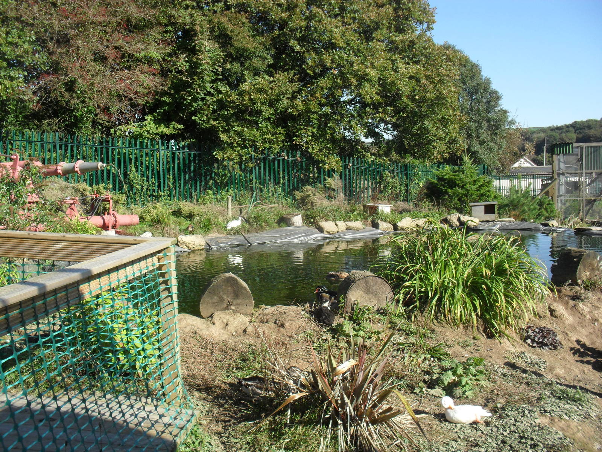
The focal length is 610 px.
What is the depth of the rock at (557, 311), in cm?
600.0
